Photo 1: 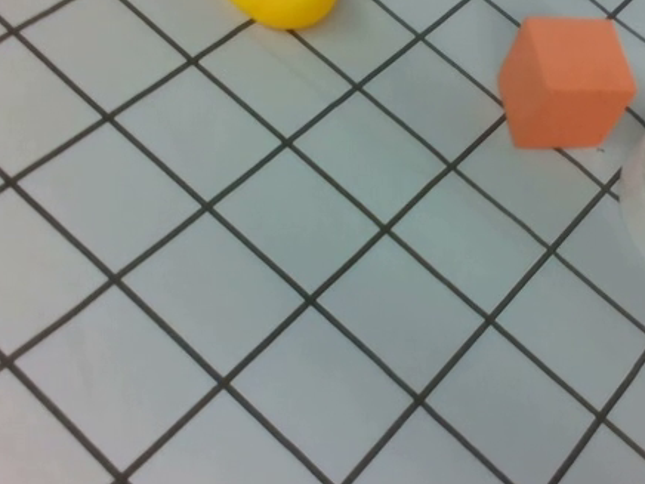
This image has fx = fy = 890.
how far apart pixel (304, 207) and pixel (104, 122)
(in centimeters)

~7.6 cm.

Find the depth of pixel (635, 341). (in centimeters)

~31.8 cm.

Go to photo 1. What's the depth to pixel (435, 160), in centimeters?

~33.9 cm.

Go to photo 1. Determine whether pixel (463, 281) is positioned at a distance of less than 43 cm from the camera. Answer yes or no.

Yes.

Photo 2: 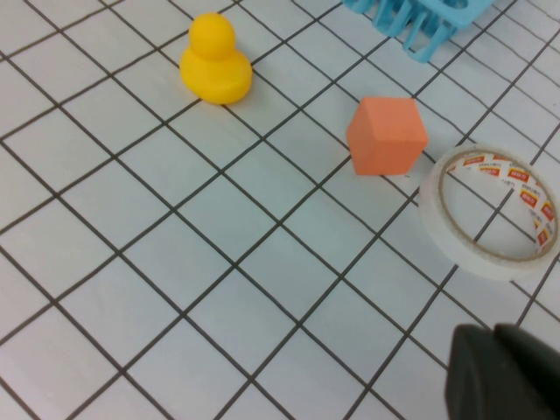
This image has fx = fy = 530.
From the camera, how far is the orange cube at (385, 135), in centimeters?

~32.3 cm.

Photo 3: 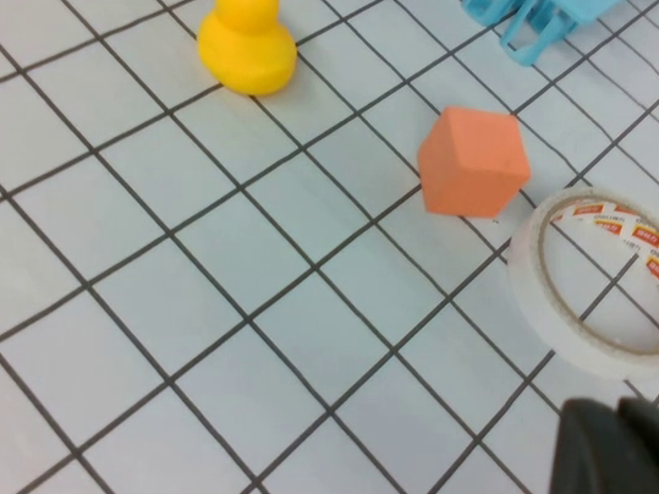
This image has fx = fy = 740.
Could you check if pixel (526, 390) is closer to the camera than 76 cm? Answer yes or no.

Yes.

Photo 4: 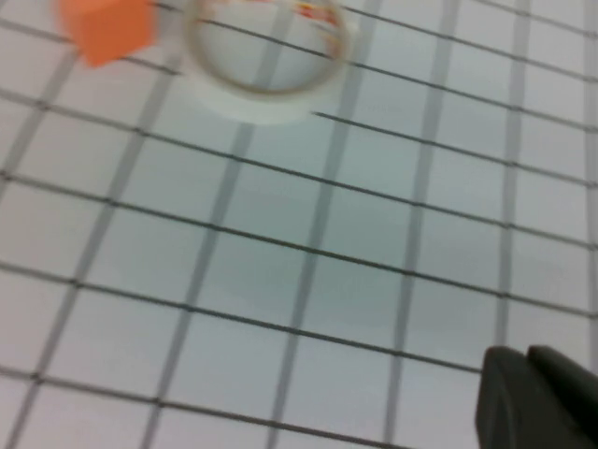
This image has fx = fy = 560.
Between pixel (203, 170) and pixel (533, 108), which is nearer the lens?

Pixel (203, 170).

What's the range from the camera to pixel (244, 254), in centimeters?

~26.4 cm.

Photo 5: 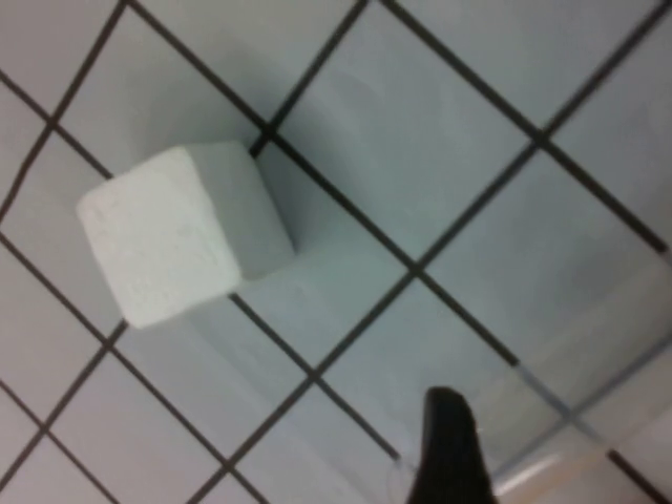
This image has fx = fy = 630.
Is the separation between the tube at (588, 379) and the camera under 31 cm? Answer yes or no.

Yes.

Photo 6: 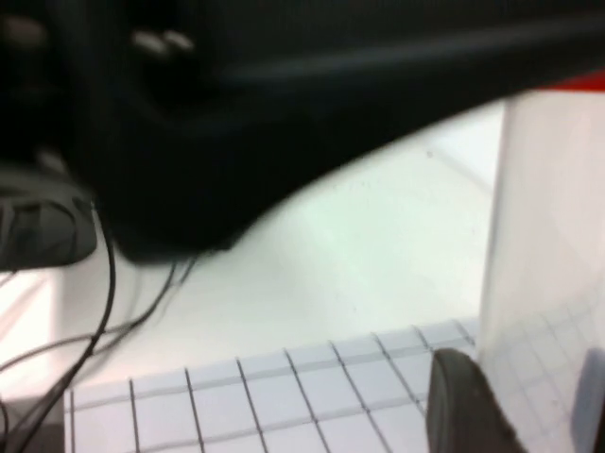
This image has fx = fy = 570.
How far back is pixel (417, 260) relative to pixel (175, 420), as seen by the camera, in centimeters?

~22.4 cm.

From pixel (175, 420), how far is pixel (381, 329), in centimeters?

~19.8 cm.

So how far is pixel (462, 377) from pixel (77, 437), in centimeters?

~34.4 cm.

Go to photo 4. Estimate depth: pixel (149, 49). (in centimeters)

~30.1 cm.

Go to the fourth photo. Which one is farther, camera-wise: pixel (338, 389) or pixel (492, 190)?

Pixel (492, 190).

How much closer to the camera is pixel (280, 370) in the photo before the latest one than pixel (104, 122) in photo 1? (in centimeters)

13.4 cm.

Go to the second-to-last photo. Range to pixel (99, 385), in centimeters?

~20.6 cm.

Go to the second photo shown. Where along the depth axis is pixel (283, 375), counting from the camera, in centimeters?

~27.5 cm.

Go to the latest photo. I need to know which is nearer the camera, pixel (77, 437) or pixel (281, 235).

Pixel (77, 437).

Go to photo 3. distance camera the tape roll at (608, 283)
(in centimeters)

~37.2 cm.

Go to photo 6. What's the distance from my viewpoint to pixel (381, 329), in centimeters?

~50.5 cm.

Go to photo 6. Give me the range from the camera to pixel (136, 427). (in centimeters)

~38.6 cm.

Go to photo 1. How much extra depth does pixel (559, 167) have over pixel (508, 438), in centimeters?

~5.6 cm.

